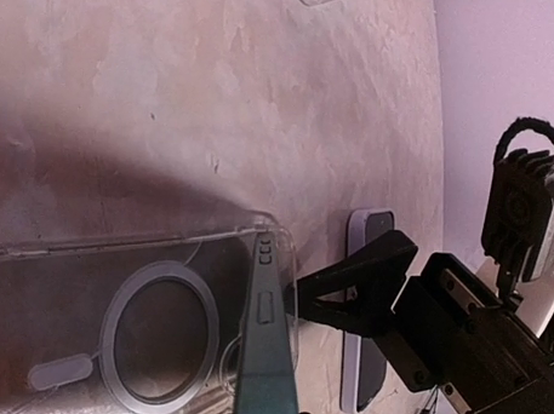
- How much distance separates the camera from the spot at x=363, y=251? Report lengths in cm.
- 22.3 centimetres
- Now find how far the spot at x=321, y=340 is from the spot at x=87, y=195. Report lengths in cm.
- 18.2 centimetres
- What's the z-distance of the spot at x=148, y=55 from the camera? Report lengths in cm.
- 13.3 centimetres
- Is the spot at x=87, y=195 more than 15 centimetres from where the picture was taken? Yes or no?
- no
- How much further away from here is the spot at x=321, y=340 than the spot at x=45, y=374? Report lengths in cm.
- 15.3 centimetres
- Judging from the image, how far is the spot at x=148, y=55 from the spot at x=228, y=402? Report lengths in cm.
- 14.4 centimetres
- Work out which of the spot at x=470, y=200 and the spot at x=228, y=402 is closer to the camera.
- the spot at x=228, y=402
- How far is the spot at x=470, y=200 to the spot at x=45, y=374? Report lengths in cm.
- 69.9 centimetres
